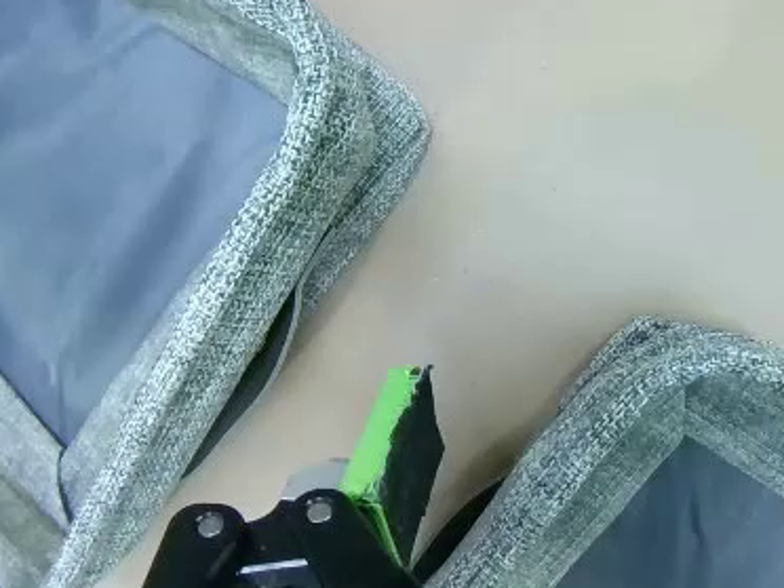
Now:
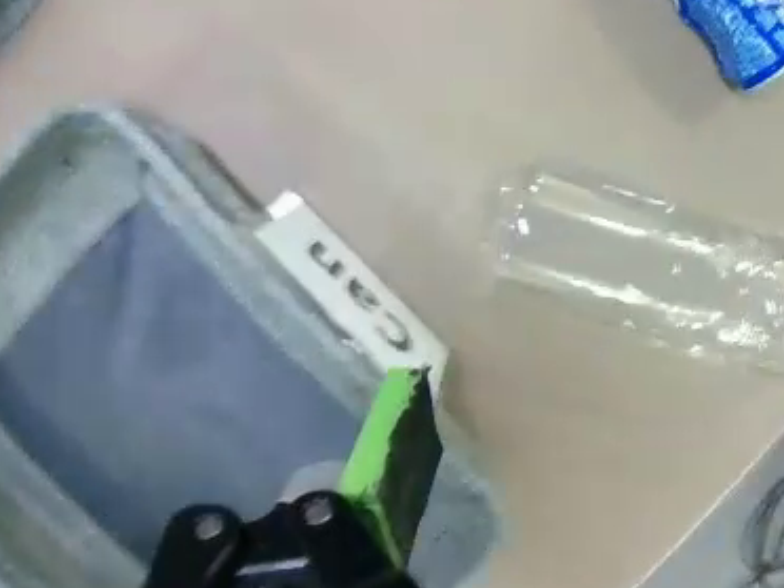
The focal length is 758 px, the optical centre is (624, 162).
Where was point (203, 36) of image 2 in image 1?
[704, 178]
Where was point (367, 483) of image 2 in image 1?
on the gripper
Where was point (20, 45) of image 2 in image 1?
[392, 237]
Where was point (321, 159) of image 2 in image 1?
out of view
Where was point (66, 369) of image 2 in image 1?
out of view
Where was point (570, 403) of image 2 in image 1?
out of view
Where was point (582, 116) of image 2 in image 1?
out of view
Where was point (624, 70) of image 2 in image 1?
out of view
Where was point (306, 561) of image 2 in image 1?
on the gripper
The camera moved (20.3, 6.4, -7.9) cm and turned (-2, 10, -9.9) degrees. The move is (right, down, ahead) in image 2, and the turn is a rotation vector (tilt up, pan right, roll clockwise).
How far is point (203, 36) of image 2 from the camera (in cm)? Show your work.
In image 1: (704, 178)
Lens distortion: too large to triangulate
Estimated depth ≈ 35.6 cm
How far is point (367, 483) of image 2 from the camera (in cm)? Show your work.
In image 1: it moves with the camera, so can't triangulate
Estimated depth ≈ 9.9 cm
